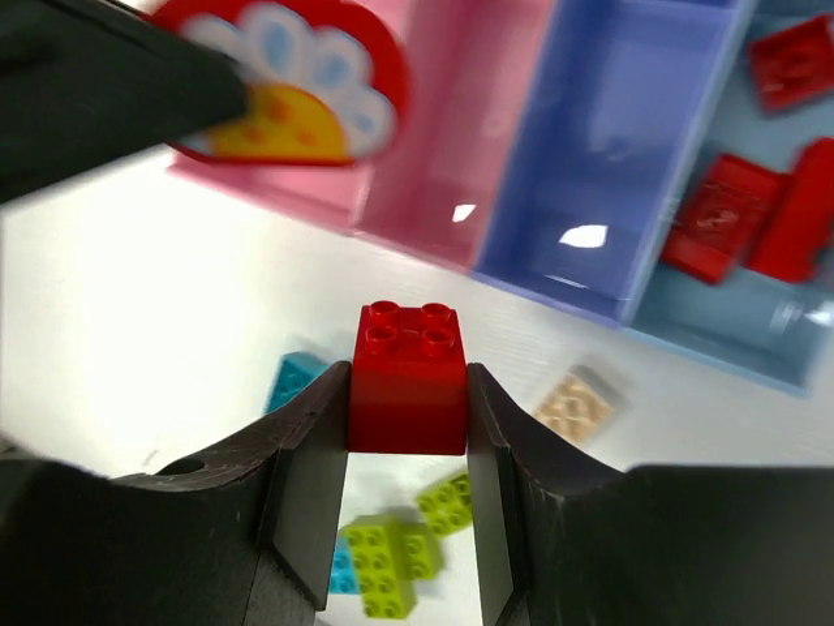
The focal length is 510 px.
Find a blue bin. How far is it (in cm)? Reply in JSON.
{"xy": [632, 71], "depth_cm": 27.8}
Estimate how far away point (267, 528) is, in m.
0.07
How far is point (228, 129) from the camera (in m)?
0.12
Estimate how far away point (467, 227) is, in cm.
32.6
